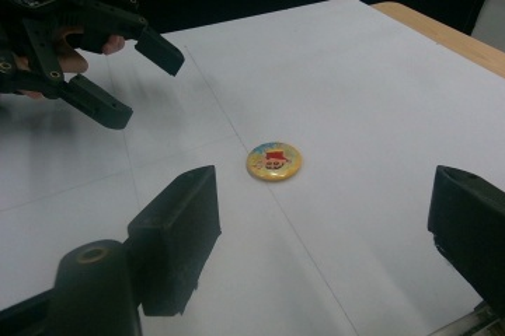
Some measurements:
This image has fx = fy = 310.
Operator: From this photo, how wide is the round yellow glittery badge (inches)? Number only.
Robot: 1.7
